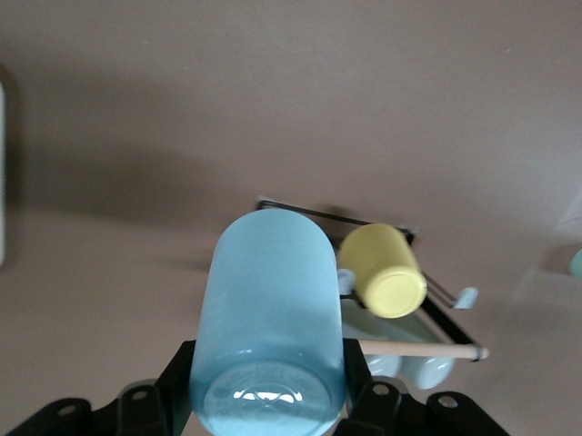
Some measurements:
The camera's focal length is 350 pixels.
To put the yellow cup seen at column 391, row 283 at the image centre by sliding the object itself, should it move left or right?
Left
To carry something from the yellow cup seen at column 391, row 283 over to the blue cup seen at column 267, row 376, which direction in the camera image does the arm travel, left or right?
Left
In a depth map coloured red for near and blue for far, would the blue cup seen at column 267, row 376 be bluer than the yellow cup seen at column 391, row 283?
No
